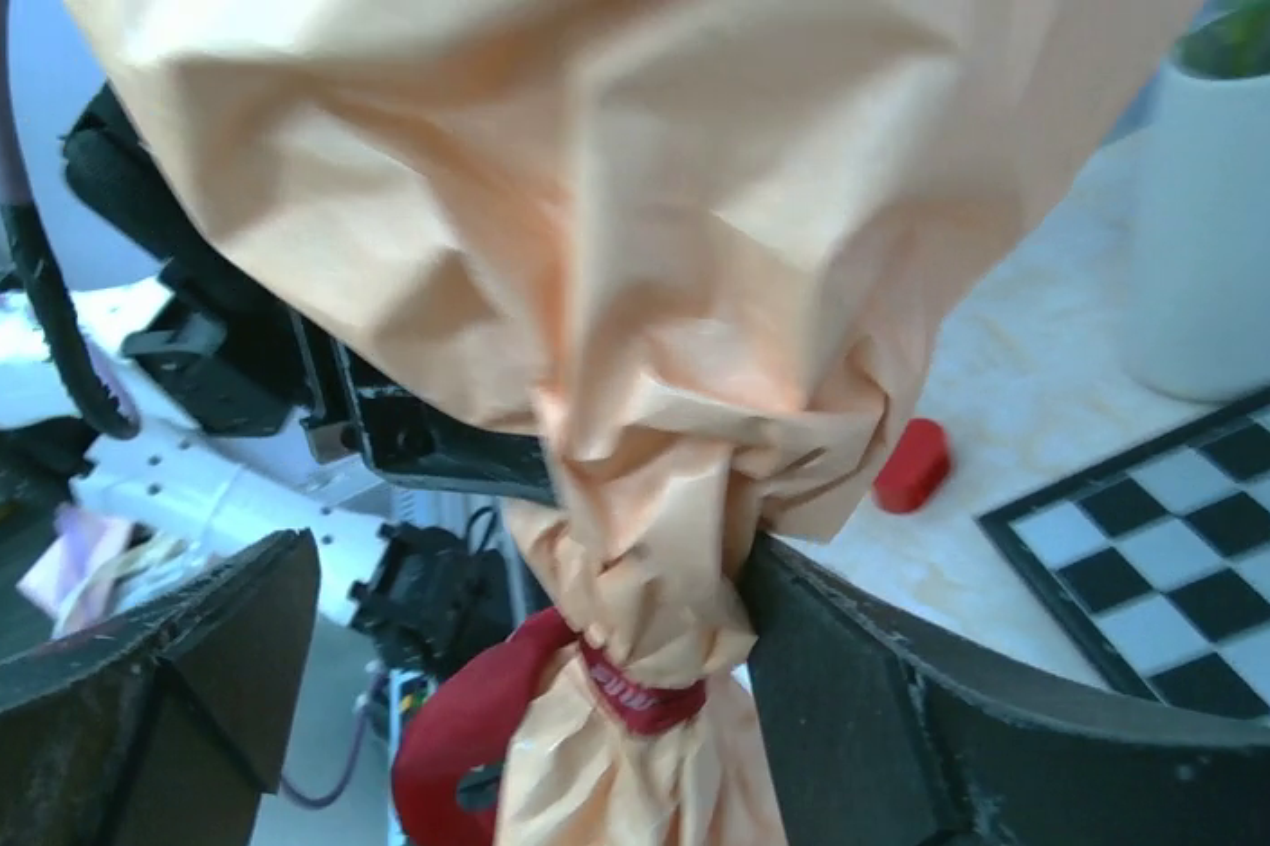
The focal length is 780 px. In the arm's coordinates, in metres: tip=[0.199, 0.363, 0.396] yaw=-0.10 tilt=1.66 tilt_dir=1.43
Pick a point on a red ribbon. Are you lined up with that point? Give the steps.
Red ribbon: pixel (462, 729)
Spot straight below the gripper: (554, 590)
Offset right in the picture ≈ -0.045 m
Offset up in the picture ≈ -0.003 m
Picture right, in the arm's axes = (cos(yaw), sin(yaw)) = (cos(-0.10), sin(-0.10)) = (0.995, -0.100)
Picture up, in the arm's axes = (-sin(yaw), cos(yaw)) = (0.100, 0.995)
Move = offset right · picture right + offset up · picture up = -0.045 · (0.995, -0.100) + (-0.003) · (0.100, 0.995) = (-0.045, 0.002) m
New position = tip + move = (0.199, 0.363) + (-0.045, 0.002) = (0.154, 0.365) m
Distance to move = √((-0.045)² + 0.002²) = 0.045 m
Lined up (within 0.02 m)? 0.045 ≥ 0.02, so no
